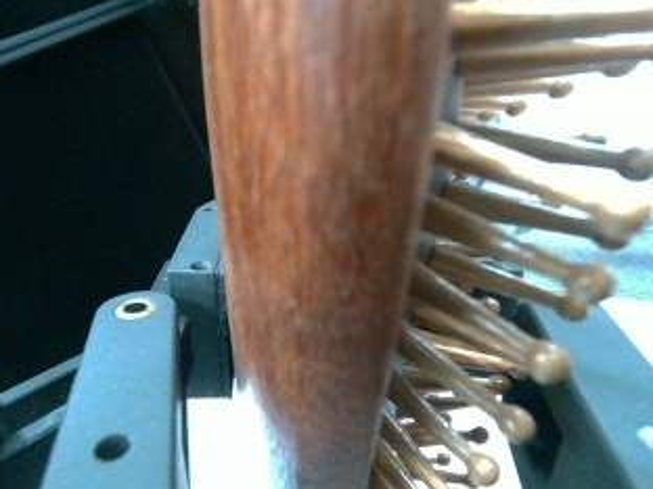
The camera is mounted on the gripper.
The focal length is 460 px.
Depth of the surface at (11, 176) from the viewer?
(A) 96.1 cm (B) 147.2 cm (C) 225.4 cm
(A) 96.1 cm
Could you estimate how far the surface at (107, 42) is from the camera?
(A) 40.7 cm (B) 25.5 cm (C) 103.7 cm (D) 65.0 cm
(C) 103.7 cm
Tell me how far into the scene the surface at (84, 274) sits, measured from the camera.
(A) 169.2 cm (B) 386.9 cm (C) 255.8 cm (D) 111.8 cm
(D) 111.8 cm
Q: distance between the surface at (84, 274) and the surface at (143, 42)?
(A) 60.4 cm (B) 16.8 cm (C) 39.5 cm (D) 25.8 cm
(A) 60.4 cm
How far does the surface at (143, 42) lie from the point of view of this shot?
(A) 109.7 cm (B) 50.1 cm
(A) 109.7 cm
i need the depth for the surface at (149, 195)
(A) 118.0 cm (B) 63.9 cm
(A) 118.0 cm
